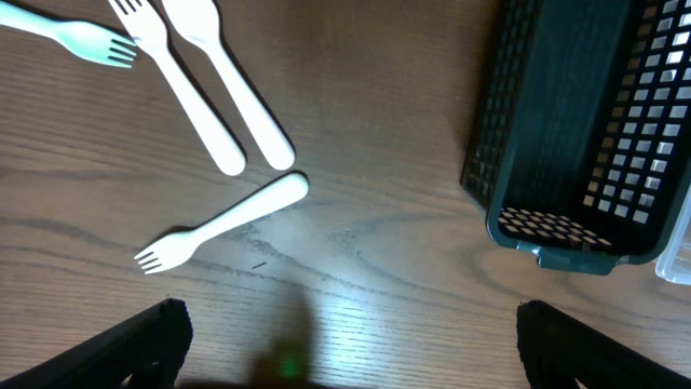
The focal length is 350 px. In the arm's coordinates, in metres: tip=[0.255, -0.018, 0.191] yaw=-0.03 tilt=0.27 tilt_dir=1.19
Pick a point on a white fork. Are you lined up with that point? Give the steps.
White fork: at (171, 250)
Where the gripper would land: (324, 186)
Gap right in the image ≈ -0.128 m
Gap up in the image ≈ -0.053 m
Image right, in the arm's axes = (cos(yaw), sin(yaw)) = (cos(-0.03), sin(-0.03)) = (1.000, -0.030)
Image up, in the arm's axes = (-sin(yaw), cos(yaw)) = (0.030, 1.000)
Move = gap right × image right + gap up × image up = -0.128 × (1.000, -0.030) + (-0.053) × (0.030, 1.000) = (-0.130, -0.049) m
Goal = tip + move = (0.255, -0.018) + (-0.130, -0.049) = (0.125, -0.067) m
Distance to move = √((-0.130)² + (-0.049)²) = 0.139 m
Lined up (within 0.02 m)? 0.139 ≥ 0.02, so no
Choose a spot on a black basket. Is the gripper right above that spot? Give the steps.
Black basket: at (577, 172)
Where the gripper would land: (324, 186)
Gap right in the image ≈ 0.219 m
Gap up in the image ≈ 0.013 m
Image right, in the arm's axes = (cos(yaw), sin(yaw)) = (cos(-0.03), sin(-0.03)) = (1.000, -0.030)
Image up, in the arm's axes = (-sin(yaw), cos(yaw)) = (0.030, 1.000)
Move = gap right × image right + gap up × image up = 0.219 × (1.000, -0.030) + 0.013 × (0.030, 1.000) = (0.219, 0.006) m
Goal = tip + move = (0.255, -0.018) + (0.219, 0.006) = (0.474, -0.012) m
Distance to move = √(0.219² + 0.006²) = 0.219 m
Lined up (within 0.02 m)? 0.219 ≥ 0.02, so no
